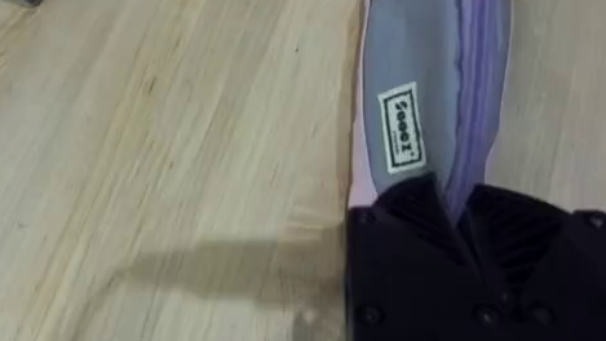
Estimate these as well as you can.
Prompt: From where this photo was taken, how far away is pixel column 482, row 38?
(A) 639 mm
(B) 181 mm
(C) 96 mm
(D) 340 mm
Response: B

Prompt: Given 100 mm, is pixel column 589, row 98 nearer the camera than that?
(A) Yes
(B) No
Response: B

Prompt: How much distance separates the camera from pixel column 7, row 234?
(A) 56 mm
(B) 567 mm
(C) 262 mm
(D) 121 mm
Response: C

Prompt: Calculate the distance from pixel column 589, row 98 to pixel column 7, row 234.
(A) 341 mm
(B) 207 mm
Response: A

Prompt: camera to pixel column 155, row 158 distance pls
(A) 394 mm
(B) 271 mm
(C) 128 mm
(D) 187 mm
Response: B

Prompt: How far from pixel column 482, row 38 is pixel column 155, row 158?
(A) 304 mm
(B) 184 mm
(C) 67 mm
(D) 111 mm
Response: B

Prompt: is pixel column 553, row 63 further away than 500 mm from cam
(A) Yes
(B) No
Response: B

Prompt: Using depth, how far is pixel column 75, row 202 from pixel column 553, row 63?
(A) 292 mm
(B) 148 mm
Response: A

